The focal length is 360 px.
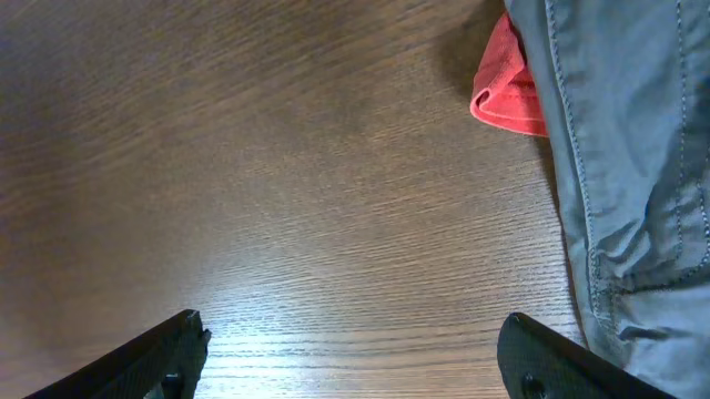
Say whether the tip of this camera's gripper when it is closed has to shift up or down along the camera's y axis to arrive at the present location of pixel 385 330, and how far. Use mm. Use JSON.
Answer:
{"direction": "down", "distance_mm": 44}

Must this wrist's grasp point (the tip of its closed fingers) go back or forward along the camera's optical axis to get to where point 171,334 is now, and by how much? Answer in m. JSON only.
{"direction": "back", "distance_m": 0.017}

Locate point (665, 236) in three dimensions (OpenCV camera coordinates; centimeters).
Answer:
(11.6, 1.4, 13.1)

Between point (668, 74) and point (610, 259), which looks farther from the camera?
point (610, 259)

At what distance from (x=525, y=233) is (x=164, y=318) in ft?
0.84

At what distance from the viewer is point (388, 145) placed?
0.586ft

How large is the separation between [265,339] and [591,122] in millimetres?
224

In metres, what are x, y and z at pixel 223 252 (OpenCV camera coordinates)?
(-0.083, 0.035, 0.232)

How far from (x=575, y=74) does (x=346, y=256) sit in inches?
5.42

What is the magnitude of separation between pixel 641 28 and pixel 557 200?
7.6cm

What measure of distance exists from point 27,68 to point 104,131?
2.66 inches

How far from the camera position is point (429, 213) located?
0.600 feet

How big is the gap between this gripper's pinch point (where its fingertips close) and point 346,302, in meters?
0.12

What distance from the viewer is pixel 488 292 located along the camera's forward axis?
0.19 m

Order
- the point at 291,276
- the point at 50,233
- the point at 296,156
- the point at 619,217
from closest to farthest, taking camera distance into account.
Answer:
1. the point at 619,217
2. the point at 296,156
3. the point at 291,276
4. the point at 50,233

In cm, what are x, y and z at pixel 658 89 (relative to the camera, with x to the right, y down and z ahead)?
(9.8, -3.5, 11.4)

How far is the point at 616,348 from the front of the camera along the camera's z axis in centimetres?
15.9

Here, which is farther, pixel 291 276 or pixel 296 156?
pixel 291 276

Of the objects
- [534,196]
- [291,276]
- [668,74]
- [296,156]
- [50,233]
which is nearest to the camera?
[668,74]

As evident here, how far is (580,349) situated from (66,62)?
0.966 ft

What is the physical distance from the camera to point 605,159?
130mm

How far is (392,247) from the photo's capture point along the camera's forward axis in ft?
0.64

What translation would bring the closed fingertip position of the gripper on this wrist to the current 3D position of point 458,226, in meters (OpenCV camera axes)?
(0.054, -0.021, 0.086)

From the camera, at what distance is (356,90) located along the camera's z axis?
175mm

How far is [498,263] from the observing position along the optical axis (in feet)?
0.59

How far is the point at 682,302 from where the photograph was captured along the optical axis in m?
0.13

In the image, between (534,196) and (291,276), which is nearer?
(534,196)
